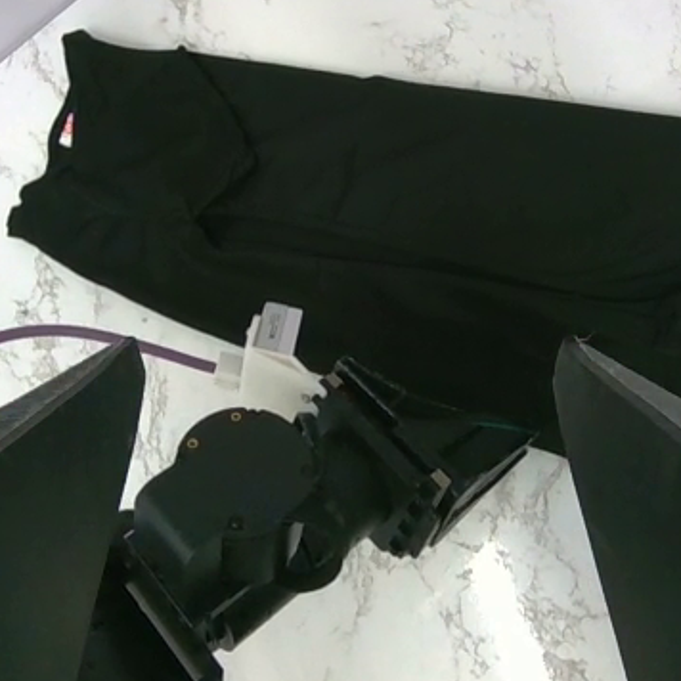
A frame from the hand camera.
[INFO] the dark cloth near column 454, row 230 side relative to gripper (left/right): right
